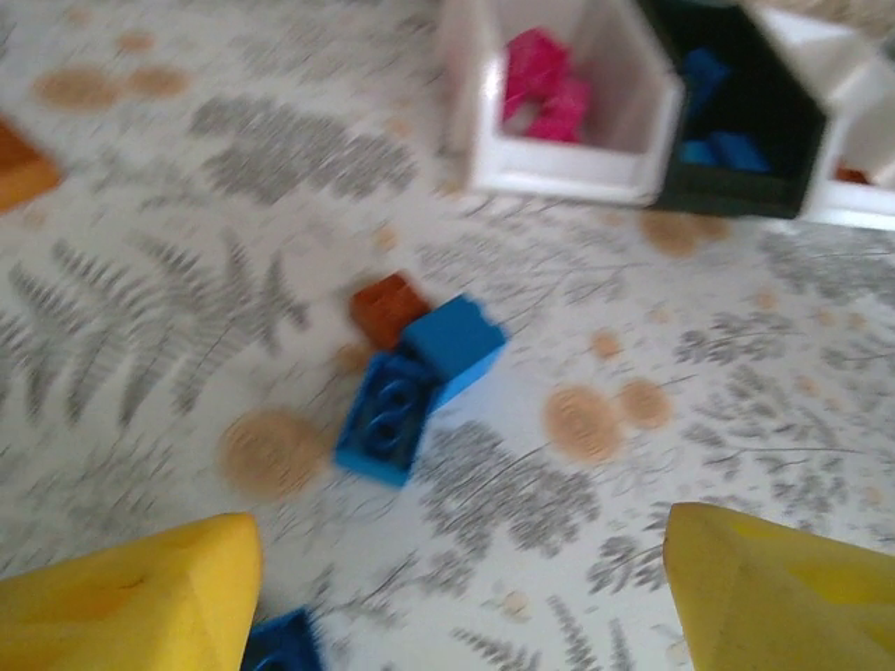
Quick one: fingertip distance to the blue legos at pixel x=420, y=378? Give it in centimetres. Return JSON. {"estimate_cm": 14.0}
